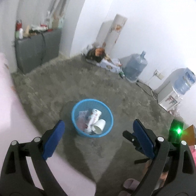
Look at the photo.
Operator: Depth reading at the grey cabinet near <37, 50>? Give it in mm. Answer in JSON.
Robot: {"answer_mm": 705}
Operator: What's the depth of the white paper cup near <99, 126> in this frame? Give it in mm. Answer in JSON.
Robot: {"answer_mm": 520}
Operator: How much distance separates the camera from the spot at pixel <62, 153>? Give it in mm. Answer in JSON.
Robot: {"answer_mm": 516}
